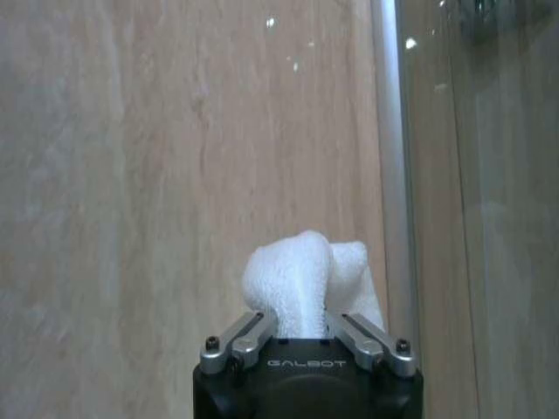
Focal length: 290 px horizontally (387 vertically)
[INFO] estimated depth of the point at 517,159: 38.8cm
[INFO] the point at 473,274 vs the point at 245,195 depth delta: 14.6cm
[INFO] distance camera to the point at 448,243: 45.4cm
